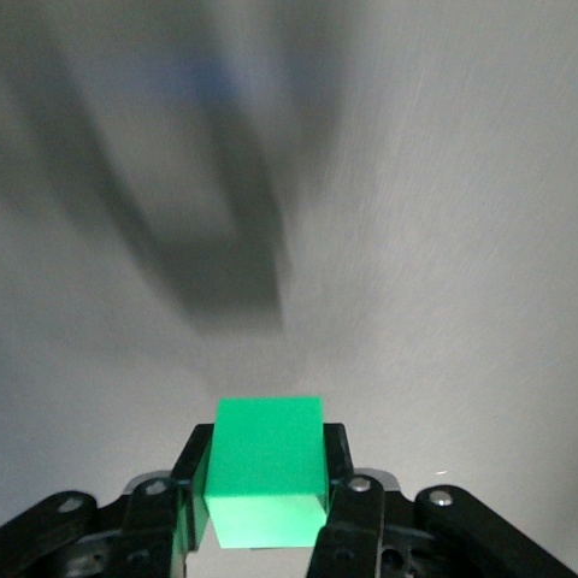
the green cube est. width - 33 millimeters
